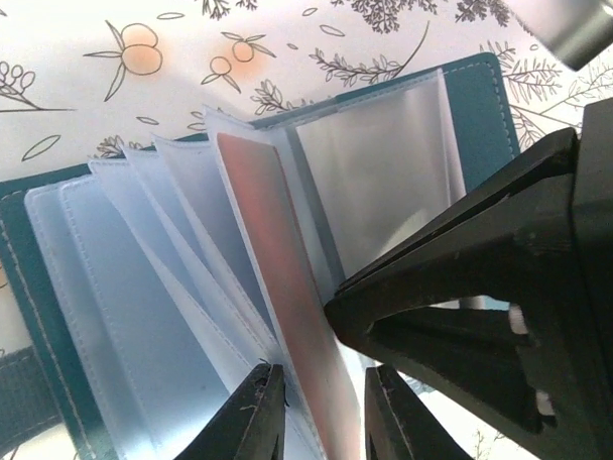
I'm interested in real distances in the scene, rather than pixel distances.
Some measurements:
The vector from point [528, 37] to point [47, 303] has a length of 20 cm.
The distance from the camera to point [113, 143] is 12 cm.
The camera depth at point [80, 185] is 11 cm.
In this photo, of point [599, 18] and point [355, 314], the more distant one is point [355, 314].
The distance between the lens and point [47, 303] is 11 cm.
Measured from the camera, the farther of point [528, 37] and point [156, 157] is point [528, 37].
